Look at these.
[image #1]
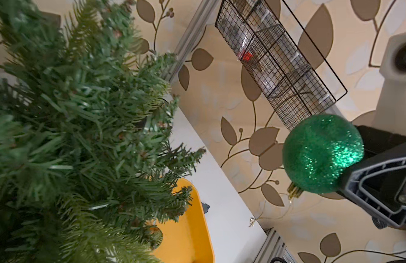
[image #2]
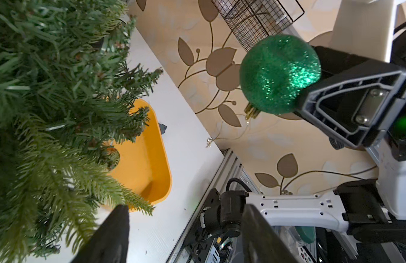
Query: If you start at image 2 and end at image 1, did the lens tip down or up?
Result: up
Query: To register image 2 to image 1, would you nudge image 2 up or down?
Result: down
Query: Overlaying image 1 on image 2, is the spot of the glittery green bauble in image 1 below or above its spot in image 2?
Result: below
